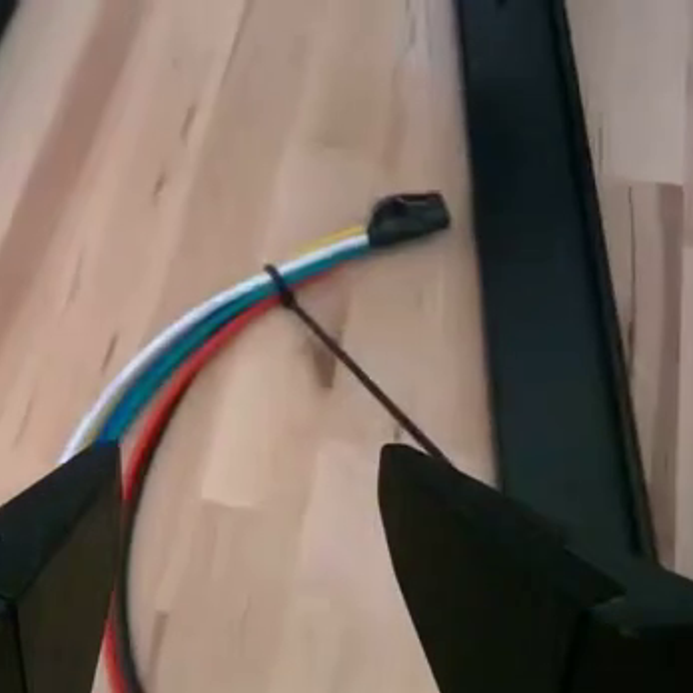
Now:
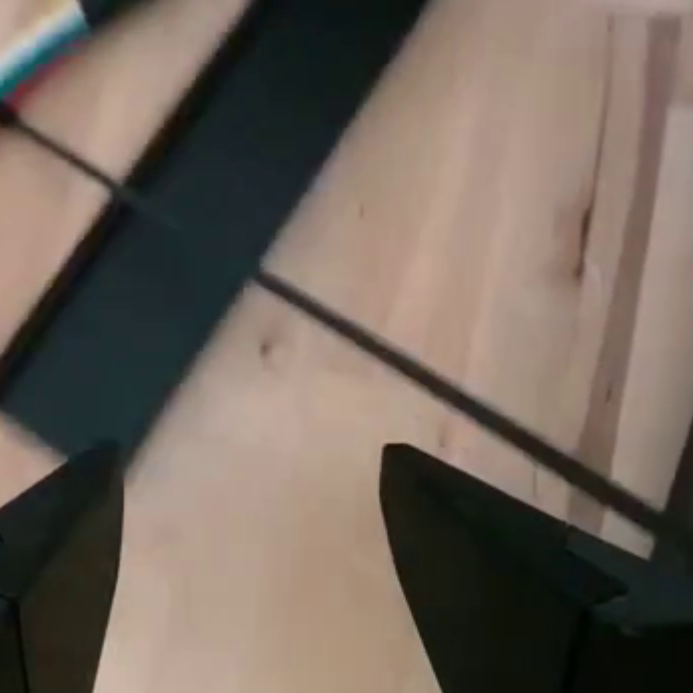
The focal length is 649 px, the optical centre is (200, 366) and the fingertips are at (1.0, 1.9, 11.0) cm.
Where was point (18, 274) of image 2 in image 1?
[263, 423]
